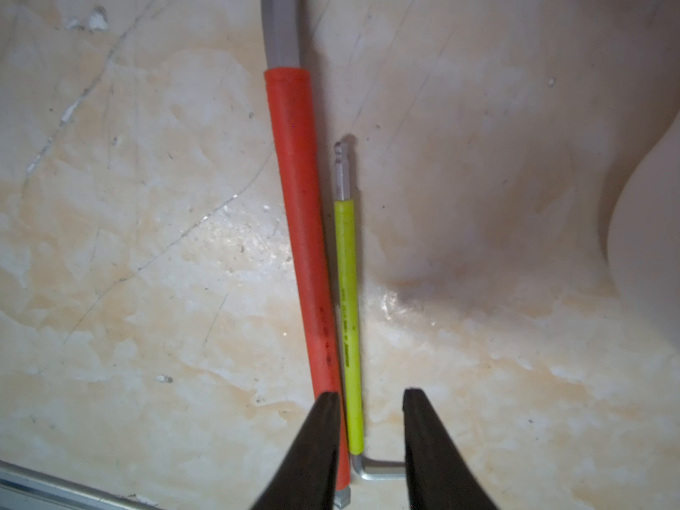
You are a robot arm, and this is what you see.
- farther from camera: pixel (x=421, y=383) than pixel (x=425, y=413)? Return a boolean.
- True
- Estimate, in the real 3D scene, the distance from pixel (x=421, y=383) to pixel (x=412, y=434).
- About 0.063 meters
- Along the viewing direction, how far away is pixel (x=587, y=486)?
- About 0.147 meters
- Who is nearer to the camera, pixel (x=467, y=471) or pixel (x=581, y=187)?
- Pixel (x=467, y=471)
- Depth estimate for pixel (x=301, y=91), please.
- About 0.091 meters
